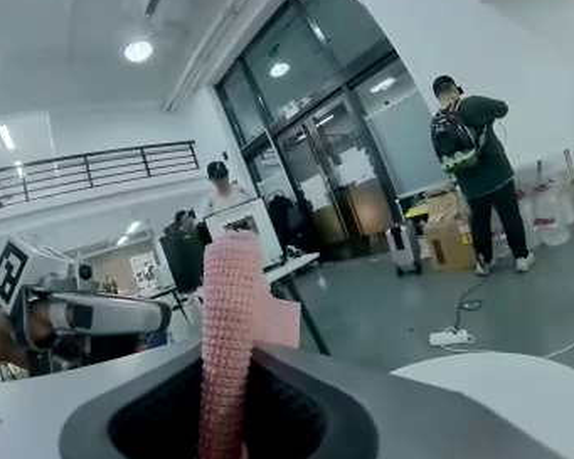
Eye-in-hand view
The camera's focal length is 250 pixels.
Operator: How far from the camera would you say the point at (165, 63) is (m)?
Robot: 4.873 m
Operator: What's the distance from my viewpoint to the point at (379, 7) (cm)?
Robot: 266.1 cm
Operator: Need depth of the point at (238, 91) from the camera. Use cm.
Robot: 504.7 cm
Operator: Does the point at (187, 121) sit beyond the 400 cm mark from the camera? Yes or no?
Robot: Yes
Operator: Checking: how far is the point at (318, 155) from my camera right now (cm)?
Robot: 438.0 cm
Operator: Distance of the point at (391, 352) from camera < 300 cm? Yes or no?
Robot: Yes
